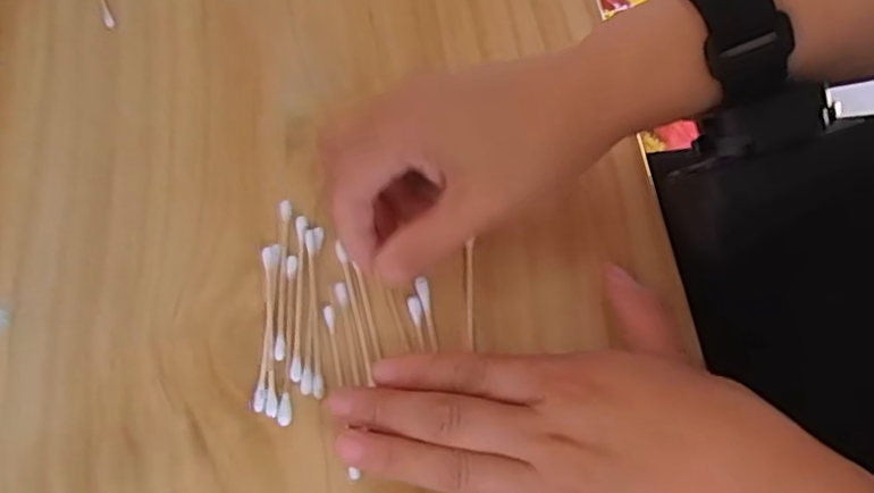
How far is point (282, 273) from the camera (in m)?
0.294
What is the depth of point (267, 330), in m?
0.284
